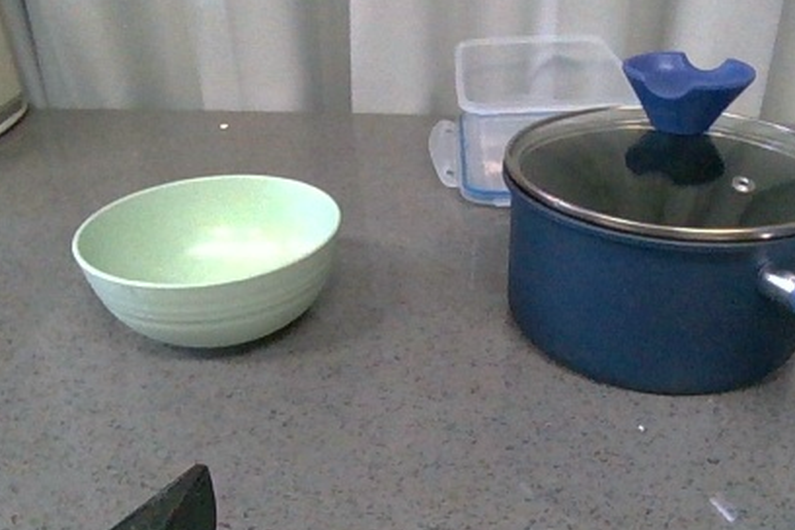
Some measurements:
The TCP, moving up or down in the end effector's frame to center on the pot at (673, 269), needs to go 0.080 metres down.
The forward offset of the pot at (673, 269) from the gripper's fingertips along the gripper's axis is 0.220 metres.
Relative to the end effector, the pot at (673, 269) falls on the right.
